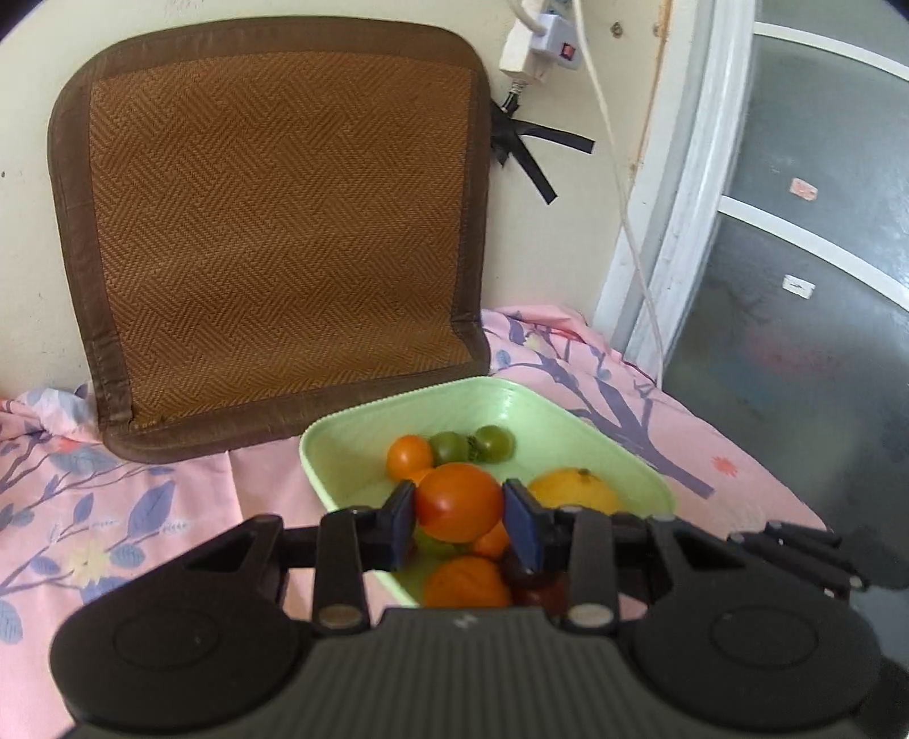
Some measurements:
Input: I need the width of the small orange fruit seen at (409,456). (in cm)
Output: 3.0 cm
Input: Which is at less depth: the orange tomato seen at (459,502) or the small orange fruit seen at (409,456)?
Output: the orange tomato
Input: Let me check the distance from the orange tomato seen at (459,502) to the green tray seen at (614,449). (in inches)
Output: 6.2 in
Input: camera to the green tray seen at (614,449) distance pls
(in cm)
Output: 26.0 cm
